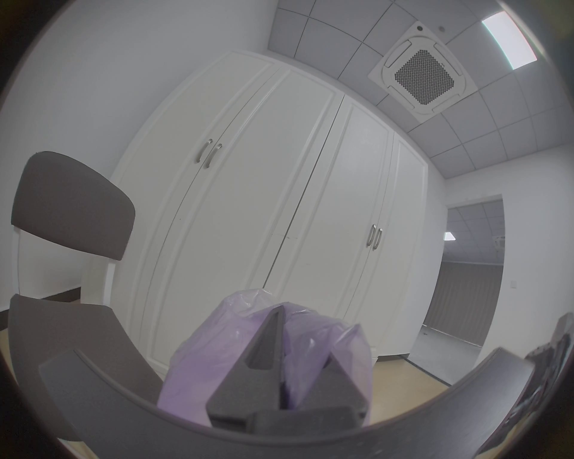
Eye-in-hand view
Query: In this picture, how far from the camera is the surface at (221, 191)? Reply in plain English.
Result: From where the picture was taken, the surface at (221, 191) is about 20.7 in away.
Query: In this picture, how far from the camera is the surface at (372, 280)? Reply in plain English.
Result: From where the picture was taken, the surface at (372, 280) is about 26.1 in away.
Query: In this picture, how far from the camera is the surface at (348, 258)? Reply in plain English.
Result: From where the picture was taken, the surface at (348, 258) is about 24.9 in away.
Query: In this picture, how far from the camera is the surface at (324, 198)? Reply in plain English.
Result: From where the picture was taken, the surface at (324, 198) is about 24.3 in away.
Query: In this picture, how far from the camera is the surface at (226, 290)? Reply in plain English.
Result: From where the picture was taken, the surface at (226, 290) is about 20.2 in away.
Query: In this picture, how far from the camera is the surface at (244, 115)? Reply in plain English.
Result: From where the picture was taken, the surface at (244, 115) is about 21.8 in away.
